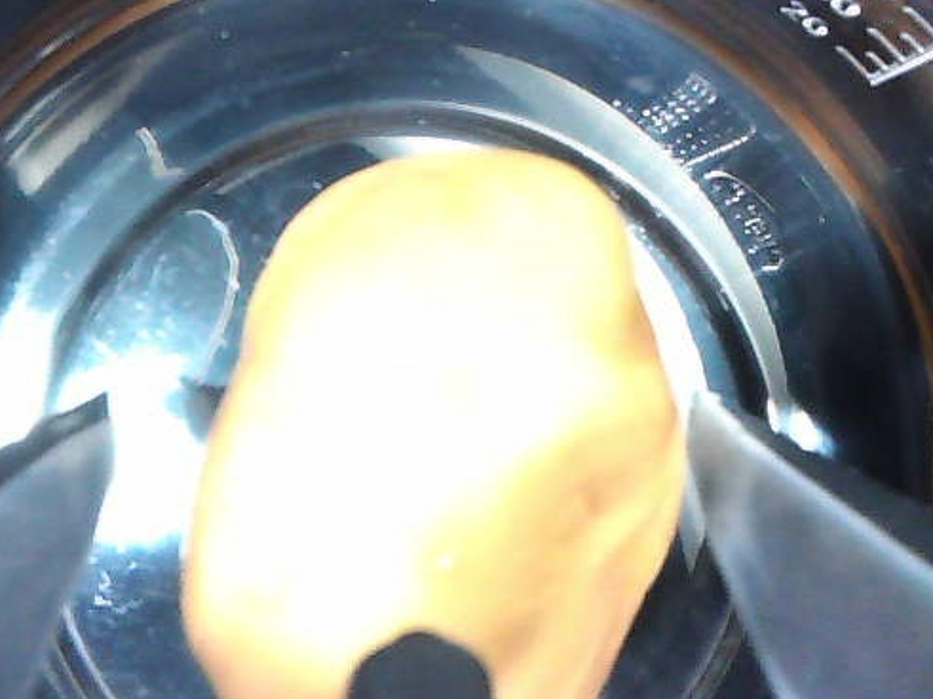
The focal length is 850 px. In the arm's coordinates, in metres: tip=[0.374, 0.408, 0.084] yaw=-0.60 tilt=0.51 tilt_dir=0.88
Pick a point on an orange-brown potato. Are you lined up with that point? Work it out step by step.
Orange-brown potato: at (439, 422)
Spot straight below the gripper: (405, 411)
Error right in the picture ≈ 0.001 m
Error up in the picture ≈ 0.001 m
Picture right, in the arm's axes = (cos(yaw), sin(yaw)) = (cos(-0.60), sin(-0.60)) = (0.825, -0.565)
Picture up, in the arm's axes = (-sin(yaw), cos(yaw)) = (0.565, 0.825)
Move = error right × picture right + error up × picture up = 0.001 × (0.825, -0.565) + 0.001 × (0.565, 0.825) = (0.001, 0.000) m
New position = tip + move = (0.374, 0.408) + (0.001, 0.000) = (0.375, 0.408) m
Distance to move = √(0.001² + 0.000²) = 0.001 m
Lined up (within 0.02 m)? 0.001 < 0.02, so yes
